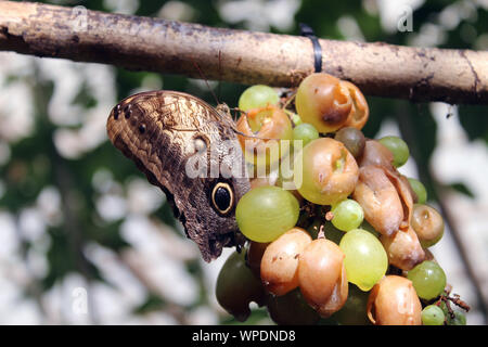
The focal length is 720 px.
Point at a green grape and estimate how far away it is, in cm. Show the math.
Location: (239, 287)
Edges: (233, 253), (244, 320)
Span in pixels = √((244 − 233)² + (320 − 253)²) = 68 px
Physical span ≈ 2.8 cm
Distance from the camera = focal length × physical span / span in pixels = 720 × 2.8 / 68 = 29.6 cm
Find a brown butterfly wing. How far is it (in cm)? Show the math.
Location: (171, 152)
Edges: (141, 93), (236, 241)
Span in pixels = √((236 − 141)² + (241 − 93)²) = 176 px
Physical span ≈ 6.9 cm
Distance from the camera = focal length × physical span / span in pixels = 720 × 6.9 / 176 = 28.2 cm
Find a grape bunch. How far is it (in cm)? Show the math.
Location: (332, 218)
Edges: (265, 86), (384, 324)
Span in pixels = √((384 − 265)² + (324 − 86)²) = 266 px
Physical span ≈ 10.0 cm
Distance from the camera = focal length × physical span / span in pixels = 720 × 10.0 / 266 = 27.1 cm
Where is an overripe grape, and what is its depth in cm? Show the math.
Location: (325, 171)
Edges: (322, 138), (328, 204)
Span in pixels = √((328 − 322)² + (204 − 138)²) = 66 px
Physical span ≈ 2.4 cm
Distance from the camera = focal length × physical span / span in pixels = 720 × 2.4 / 66 = 26.2 cm
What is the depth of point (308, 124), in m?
0.288
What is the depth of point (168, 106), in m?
0.285
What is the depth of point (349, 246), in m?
0.265
